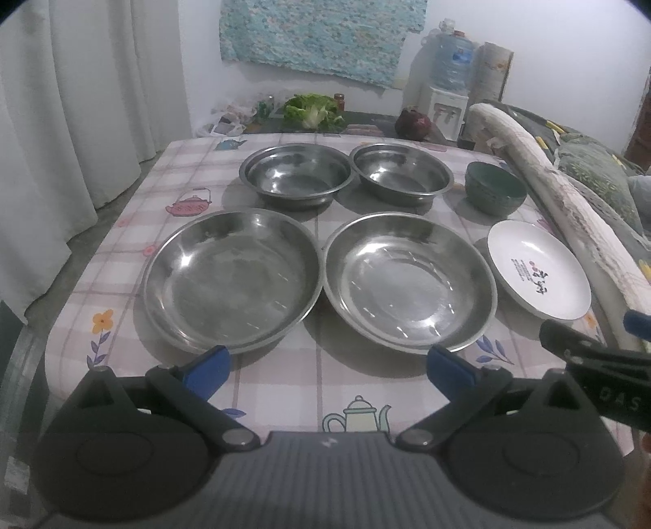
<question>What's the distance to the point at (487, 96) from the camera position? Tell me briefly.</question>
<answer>The point at (487, 96) sits about 1625 mm away.</answer>
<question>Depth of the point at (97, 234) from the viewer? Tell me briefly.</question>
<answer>It's about 1068 mm away.</answer>
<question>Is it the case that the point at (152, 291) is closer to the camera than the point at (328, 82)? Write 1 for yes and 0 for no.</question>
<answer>1</answer>
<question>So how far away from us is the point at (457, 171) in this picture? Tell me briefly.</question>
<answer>548 mm.</answer>
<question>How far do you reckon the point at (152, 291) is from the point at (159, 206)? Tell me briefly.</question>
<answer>Close to 206 mm.</answer>
